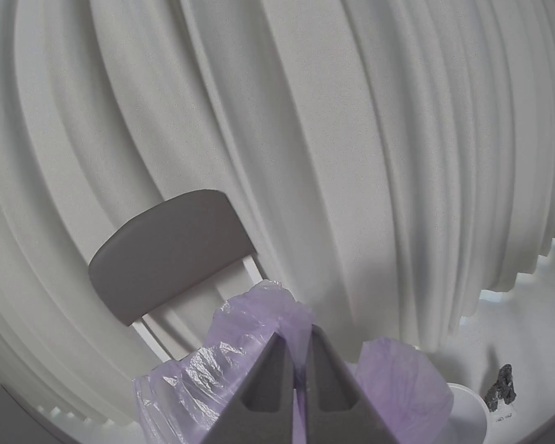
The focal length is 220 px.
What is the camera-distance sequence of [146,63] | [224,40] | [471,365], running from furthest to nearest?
1. [471,365]
2. [146,63]
3. [224,40]

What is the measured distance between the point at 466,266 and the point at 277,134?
62.6 centimetres

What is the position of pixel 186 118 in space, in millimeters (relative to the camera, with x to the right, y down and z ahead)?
(-201, -224, 427)

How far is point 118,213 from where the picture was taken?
445 mm

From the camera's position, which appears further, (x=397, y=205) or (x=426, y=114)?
(x=397, y=205)

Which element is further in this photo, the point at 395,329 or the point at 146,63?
the point at 395,329

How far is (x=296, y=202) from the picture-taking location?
406 mm

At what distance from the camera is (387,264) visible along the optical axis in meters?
0.447

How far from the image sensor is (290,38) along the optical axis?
0.318 meters

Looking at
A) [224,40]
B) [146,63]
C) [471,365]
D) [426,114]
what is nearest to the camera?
[224,40]

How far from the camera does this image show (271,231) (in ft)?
1.243

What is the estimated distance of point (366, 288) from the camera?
512mm

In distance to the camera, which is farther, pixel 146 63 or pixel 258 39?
pixel 146 63

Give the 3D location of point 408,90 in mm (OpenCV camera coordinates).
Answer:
(248, -254, 329)

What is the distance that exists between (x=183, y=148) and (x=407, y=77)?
513mm

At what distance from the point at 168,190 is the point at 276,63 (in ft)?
1.251

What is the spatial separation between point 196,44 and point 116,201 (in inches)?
14.80

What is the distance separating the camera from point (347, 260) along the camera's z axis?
1.641 feet

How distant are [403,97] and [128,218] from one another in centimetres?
65.6

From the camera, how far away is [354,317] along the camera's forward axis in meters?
0.585

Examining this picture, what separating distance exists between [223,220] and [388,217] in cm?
36.8

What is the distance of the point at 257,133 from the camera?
1.109 ft

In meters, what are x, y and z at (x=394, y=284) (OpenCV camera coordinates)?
(0.276, 0.152, 0.461)
